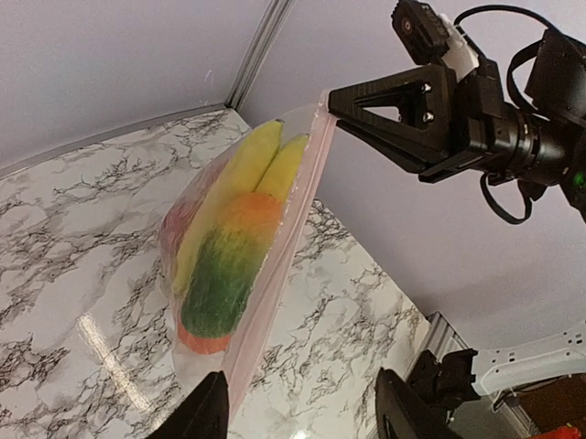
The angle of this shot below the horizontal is 45°.
